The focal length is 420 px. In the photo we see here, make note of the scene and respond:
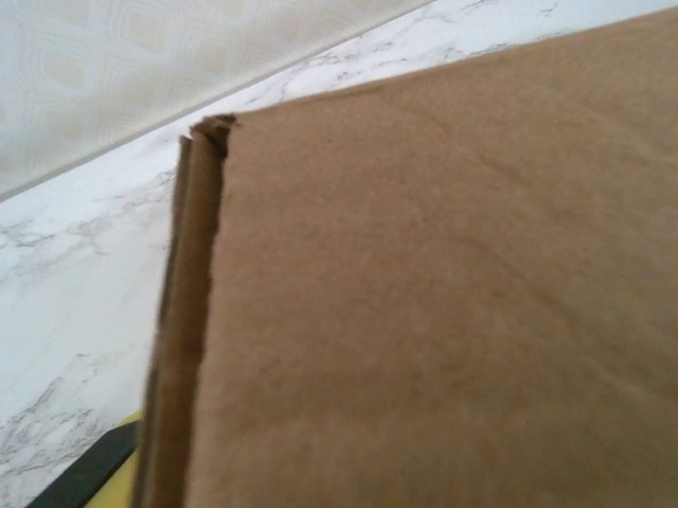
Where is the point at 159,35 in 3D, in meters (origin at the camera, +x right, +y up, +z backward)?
(-0.128, 0.156, -0.295)

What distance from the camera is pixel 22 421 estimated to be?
0.714 ft

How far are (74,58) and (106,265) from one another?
0.498 ft

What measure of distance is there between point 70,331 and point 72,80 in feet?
0.606

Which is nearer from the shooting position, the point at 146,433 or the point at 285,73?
the point at 146,433

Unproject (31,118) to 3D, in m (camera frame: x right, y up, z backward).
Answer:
(-0.231, 0.101, -0.310)

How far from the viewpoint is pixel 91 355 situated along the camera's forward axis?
0.229m

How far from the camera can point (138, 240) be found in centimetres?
26.4

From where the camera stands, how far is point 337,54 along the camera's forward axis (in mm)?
312

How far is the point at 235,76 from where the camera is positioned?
0.333 m

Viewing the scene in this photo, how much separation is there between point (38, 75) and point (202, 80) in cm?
11.1

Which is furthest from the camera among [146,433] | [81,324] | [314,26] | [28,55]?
[314,26]

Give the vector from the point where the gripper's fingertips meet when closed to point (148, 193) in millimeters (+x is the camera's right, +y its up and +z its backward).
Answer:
(-131, 70, -188)

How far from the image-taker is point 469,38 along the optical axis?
11.32 inches

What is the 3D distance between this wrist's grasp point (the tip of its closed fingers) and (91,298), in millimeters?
214

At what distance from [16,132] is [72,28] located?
100mm

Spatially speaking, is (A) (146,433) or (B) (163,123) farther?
(B) (163,123)

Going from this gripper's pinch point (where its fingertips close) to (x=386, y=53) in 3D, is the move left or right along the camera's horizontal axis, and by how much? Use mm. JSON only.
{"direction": "right", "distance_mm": 34}

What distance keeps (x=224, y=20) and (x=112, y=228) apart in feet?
0.558

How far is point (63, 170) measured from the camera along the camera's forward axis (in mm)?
325

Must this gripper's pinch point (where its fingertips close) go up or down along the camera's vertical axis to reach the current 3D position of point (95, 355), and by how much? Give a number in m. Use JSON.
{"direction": "down", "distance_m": 0.027}

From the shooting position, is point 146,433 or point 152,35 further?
point 152,35

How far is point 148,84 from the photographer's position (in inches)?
12.58

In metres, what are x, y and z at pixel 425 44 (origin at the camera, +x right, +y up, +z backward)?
(0.063, 0.149, -0.295)

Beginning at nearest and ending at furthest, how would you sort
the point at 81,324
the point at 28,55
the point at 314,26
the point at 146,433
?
the point at 146,433 < the point at 81,324 < the point at 28,55 < the point at 314,26

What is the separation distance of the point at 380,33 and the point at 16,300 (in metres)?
0.313

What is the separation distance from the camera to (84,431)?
0.207m
